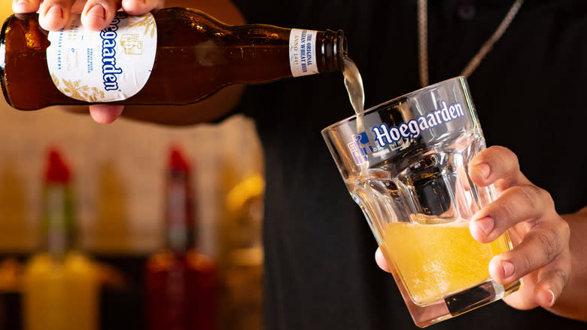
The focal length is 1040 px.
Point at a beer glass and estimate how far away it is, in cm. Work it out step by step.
Pixel: (424, 197)
Endpoints: (394, 99), (457, 314)
Apparent size = √((457 - 394)² + (314 - 99)²) = 224 px
True size ≈ 13.7 cm
Distance = focal length · true size / apparent size = 1040 · 13.7 / 224 = 63.6 cm
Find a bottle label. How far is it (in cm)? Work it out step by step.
Pixel: (103, 58)
Endpoints: (49, 71), (156, 44)
Apparent size = √((156 - 49)² + (71 - 44)²) = 110 px
True size ≈ 6.9 cm
Distance = focal length · true size / apparent size = 1040 · 6.9 / 110 = 65.2 cm
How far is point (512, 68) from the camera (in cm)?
84.9
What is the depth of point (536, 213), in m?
0.639
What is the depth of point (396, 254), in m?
0.651
